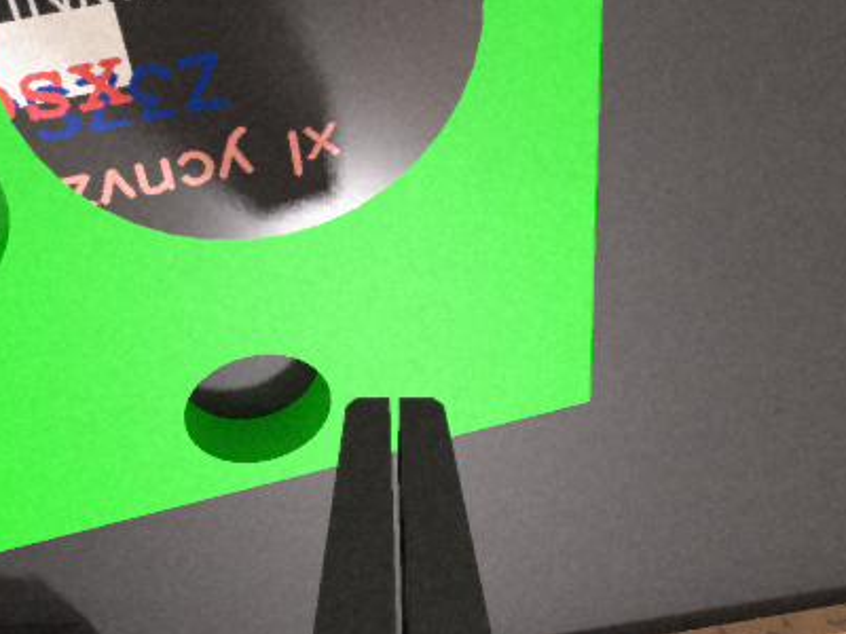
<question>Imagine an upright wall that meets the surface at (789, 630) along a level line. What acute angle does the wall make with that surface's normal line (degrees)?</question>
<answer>81 degrees.</answer>
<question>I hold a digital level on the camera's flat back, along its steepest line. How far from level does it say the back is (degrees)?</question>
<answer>43 degrees.</answer>
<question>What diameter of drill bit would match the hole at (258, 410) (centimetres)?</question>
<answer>2.0 cm.</answer>
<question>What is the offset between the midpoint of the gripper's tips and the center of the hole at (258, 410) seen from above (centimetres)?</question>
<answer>3.1 cm.</answer>
